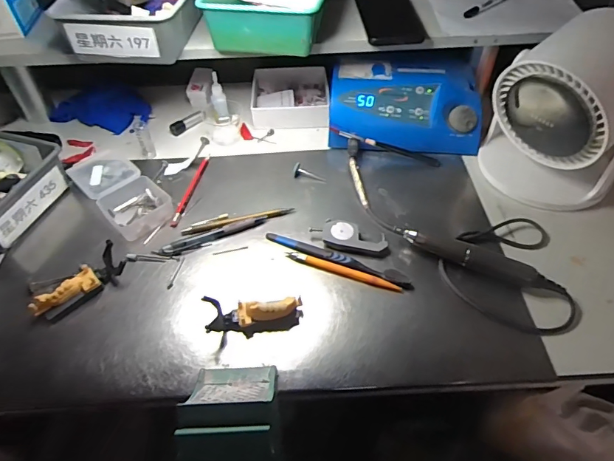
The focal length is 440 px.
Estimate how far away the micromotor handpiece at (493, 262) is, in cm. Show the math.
Edge pixels: (400, 231), (566, 293)
Physical size across the view: about 20.6 cm
Size in the image = sqrt((566 - 400)^2 + (293 - 231)^2) = 177 px
Distance from the camera = focal length * physical size / size in the image = 440 * 20.6 / 177 = 51.2 cm
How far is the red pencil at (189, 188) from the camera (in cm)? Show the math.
Edge pixels: (207, 156), (171, 227)
Physical size across the view: about 11.1 cm
Size in the image = sqrt((207 - 171)^2 + (227 - 156)^2) = 80 px
Distance from the camera = focal length * physical size / size in the image = 440 * 11.1 / 80 = 61.0 cm
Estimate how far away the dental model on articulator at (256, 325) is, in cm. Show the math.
Edge pixels: (201, 300), (301, 302)
Physical size across the view: about 10.5 cm
Size in the image = sqrt((301 - 201)^2 + (302 - 300)^2) = 100 px
Distance from the camera = focal length * physical size / size in the image = 440 * 10.5 / 100 = 46.2 cm
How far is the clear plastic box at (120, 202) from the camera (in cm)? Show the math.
Edge pixels: (91, 157), (153, 229)
Physical size across the view: about 12.9 cm
Size in the image = sqrt((153 - 91)^2 + (229 - 157)^2) = 95 px
Distance from the camera = focal length * physical size / size in the image = 440 * 12.9 / 95 = 59.7 cm
